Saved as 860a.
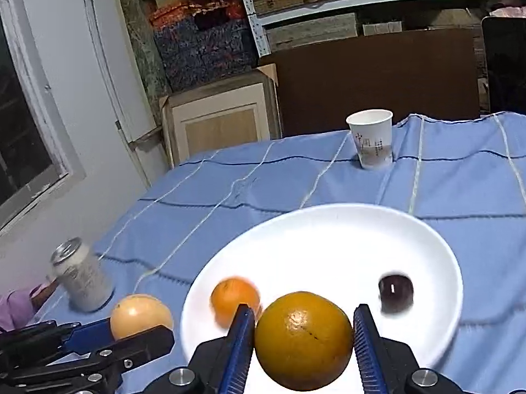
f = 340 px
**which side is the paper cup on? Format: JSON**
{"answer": "right"}

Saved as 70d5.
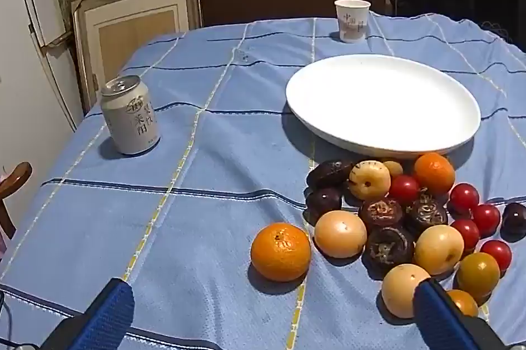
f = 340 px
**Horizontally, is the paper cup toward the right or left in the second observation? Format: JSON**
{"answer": "right"}

